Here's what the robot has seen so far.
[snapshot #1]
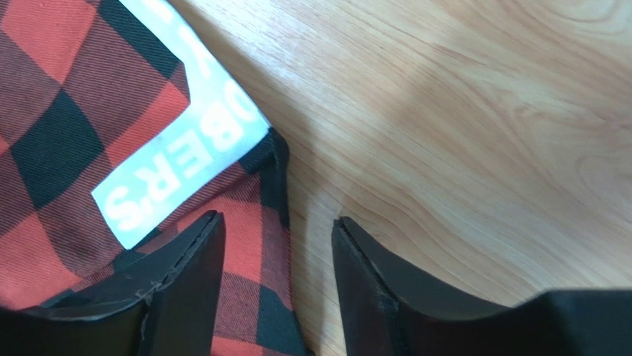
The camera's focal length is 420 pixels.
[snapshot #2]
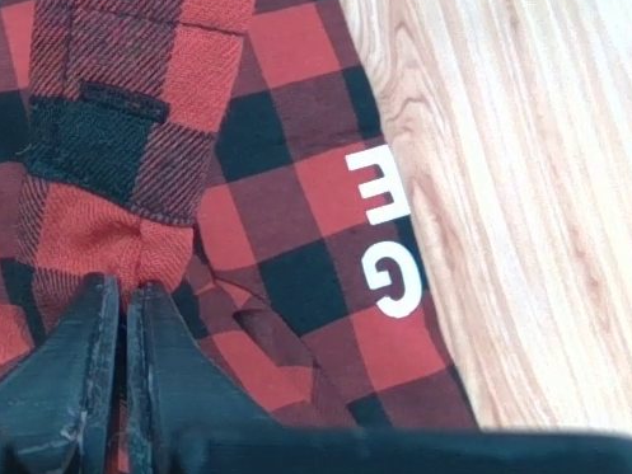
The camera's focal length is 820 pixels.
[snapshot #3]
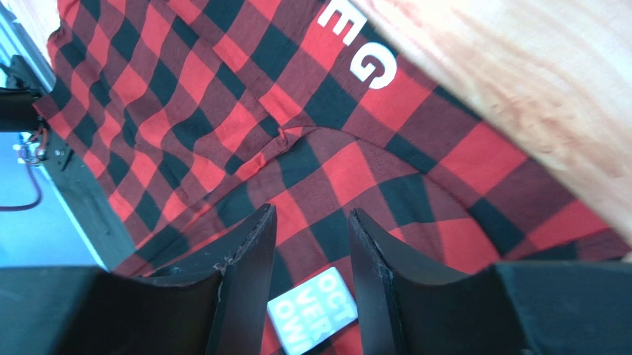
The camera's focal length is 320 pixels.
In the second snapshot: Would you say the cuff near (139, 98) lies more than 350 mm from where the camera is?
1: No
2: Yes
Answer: 1
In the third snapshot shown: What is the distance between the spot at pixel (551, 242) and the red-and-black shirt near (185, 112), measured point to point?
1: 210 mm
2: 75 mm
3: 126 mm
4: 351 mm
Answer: 4
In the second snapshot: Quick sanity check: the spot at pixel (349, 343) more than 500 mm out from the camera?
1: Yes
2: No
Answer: 2
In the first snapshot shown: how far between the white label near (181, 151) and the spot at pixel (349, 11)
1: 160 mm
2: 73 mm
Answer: 2
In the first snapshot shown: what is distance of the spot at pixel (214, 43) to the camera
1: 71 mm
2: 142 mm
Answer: 2
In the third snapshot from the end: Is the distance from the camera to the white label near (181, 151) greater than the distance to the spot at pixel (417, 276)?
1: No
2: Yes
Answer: 2
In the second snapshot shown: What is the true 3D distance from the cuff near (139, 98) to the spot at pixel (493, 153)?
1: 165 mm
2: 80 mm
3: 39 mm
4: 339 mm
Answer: 4
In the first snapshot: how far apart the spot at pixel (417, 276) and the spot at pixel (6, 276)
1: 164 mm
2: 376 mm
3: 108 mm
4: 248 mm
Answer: 1
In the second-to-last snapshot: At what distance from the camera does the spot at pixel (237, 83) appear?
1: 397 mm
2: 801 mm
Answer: 1
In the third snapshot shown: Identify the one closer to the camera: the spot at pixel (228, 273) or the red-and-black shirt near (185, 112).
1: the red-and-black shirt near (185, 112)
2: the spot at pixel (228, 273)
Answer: 2
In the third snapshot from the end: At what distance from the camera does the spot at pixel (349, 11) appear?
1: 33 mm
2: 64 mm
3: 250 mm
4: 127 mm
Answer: 4
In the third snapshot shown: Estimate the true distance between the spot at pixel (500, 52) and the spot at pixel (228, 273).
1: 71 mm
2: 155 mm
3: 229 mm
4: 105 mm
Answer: 3
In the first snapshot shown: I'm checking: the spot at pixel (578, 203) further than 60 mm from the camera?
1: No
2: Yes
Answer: 2
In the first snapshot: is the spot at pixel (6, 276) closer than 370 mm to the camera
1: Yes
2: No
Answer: 1
